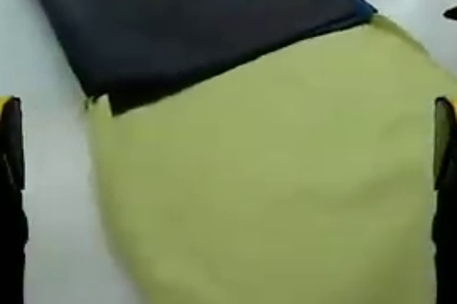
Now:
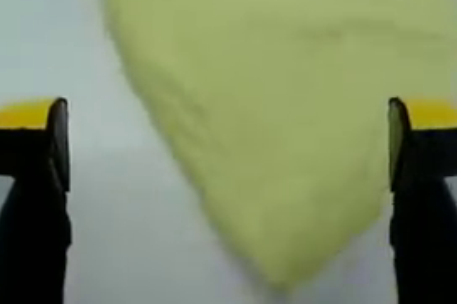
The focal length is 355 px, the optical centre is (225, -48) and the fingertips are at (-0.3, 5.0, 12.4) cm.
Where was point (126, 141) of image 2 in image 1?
out of view
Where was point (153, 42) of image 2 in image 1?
[161, 256]
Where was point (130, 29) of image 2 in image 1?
[131, 237]
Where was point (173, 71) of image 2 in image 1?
[186, 288]
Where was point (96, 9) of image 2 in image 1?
[88, 203]
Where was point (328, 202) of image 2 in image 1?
out of view
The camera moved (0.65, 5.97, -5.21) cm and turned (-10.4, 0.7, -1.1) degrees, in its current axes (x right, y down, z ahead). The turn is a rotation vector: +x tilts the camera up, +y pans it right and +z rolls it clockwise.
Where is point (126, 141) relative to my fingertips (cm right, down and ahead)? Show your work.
In image 1: out of view, so can't triangulate
Depth by eye: about 13.9 cm
Right of the camera: about -4.5 cm
Down from the camera: about 8.5 cm
Offset = (right, down, depth) - fingertips = (-4.5, 8.5, 13.9) - (-0.3, 5.0, 12.4) = (-4.2, 3.5, 1.5) cm
Is that point where the fingertips would close? no
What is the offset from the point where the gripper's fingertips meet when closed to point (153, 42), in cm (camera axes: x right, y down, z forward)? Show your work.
In image 1: (161, 256)
Lens distortion: too large to triangulate
Depth by eye: about 18.7 cm
Right of the camera: about -3.9 cm
Down from the camera: about 4.9 cm
Offset = (right, down, depth) - fingertips = (-3.9, 4.9, 18.7) - (-0.3, 5.0, 12.4) = (-3.6, -0.1, 6.3) cm
Is that point where the fingertips would close? no
